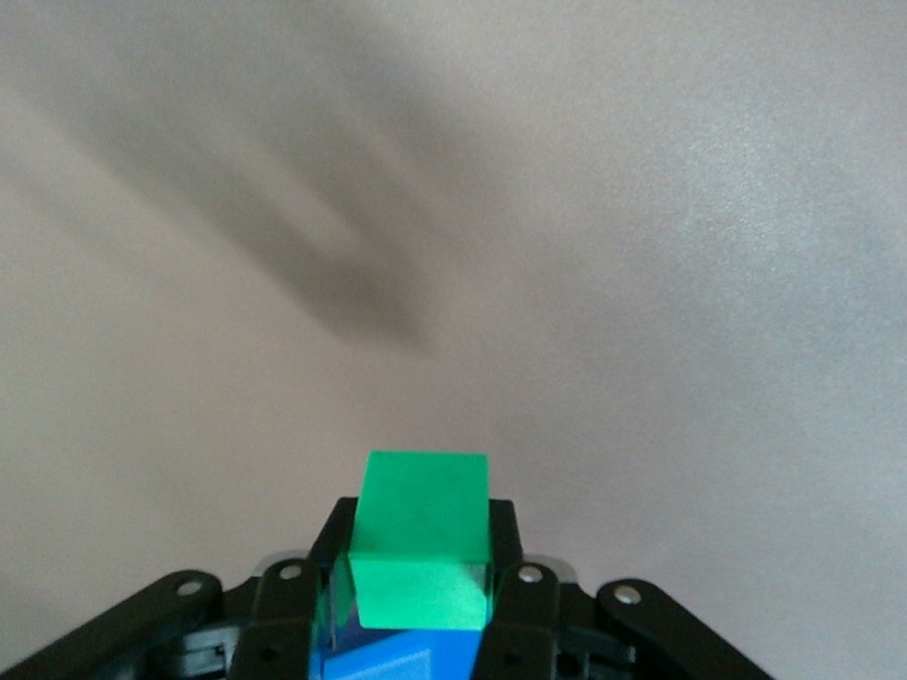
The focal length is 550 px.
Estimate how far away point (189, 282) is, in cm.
22.7
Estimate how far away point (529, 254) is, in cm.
19.7
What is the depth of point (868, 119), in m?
0.157
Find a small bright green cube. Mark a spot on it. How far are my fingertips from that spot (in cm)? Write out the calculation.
Where the fingertips would meet: at (422, 553), depth ≈ 16.4 cm
Small bright green cube: at (420, 548), depth ≈ 13.5 cm
Forward = object depth − fingertip depth = 13.5 − 16.4 = -2.9 cm
Right of the fingertips ≈ 0.1 cm
Down from the fingertips ≈ -1.2 cm
Straight-line distance = √(forward² + right² + down²) = √((-2.9)² + 0.1² + (-1.2)²) = 3.1 cm
